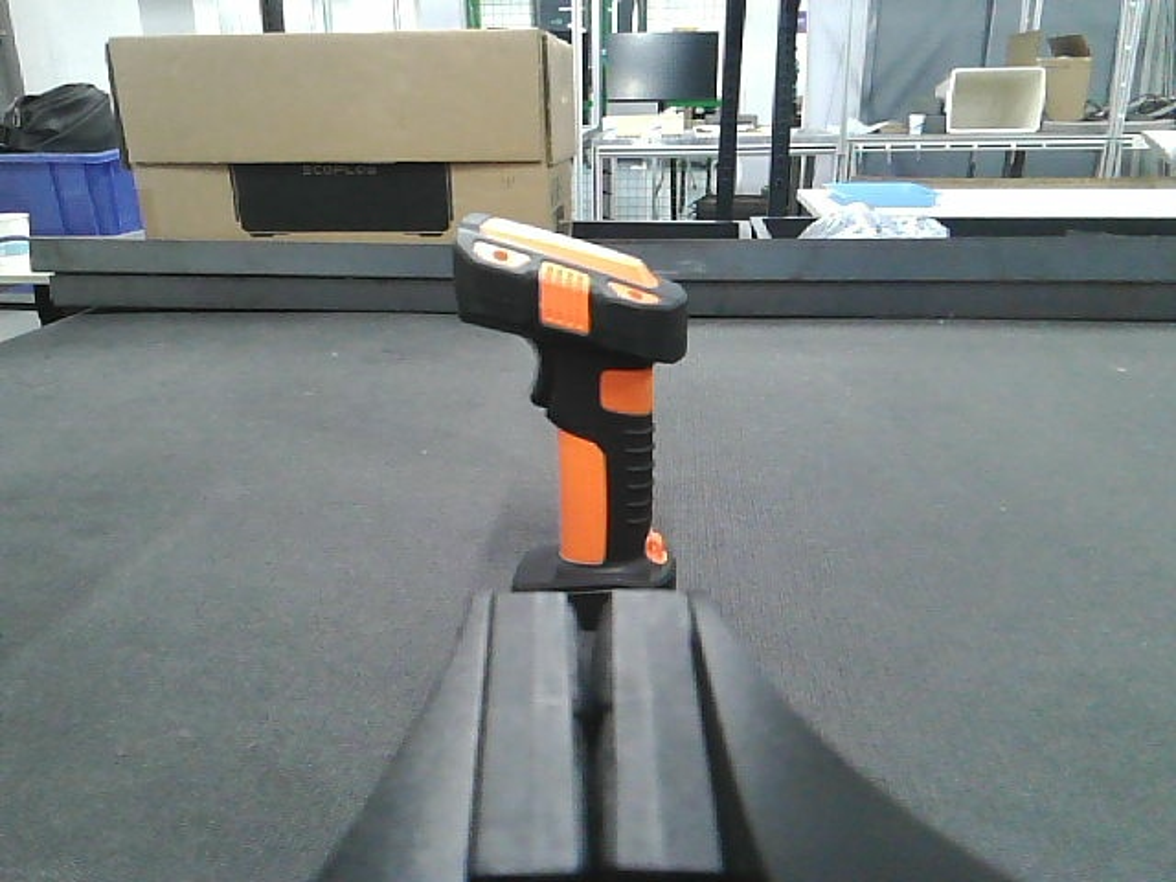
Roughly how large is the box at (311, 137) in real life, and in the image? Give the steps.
Actual span ≈ 50.0 cm
Opposite edges: (125, 140), (575, 133)
Span in the image = sqrt((575 - 125)^2 + (140 - 133)^2) = 450 px
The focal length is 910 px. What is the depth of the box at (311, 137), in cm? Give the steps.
Depth = focal length * actual span / span in the image = 910 * 50.0 / 450 = 101.1 cm
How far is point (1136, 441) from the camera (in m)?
0.625
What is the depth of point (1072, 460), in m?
0.598
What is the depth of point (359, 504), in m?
0.555
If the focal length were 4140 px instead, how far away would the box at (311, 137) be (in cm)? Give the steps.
Depth = focal length * actual span / span in the image = 4140 * 50.0 / 450 = 460.0 cm
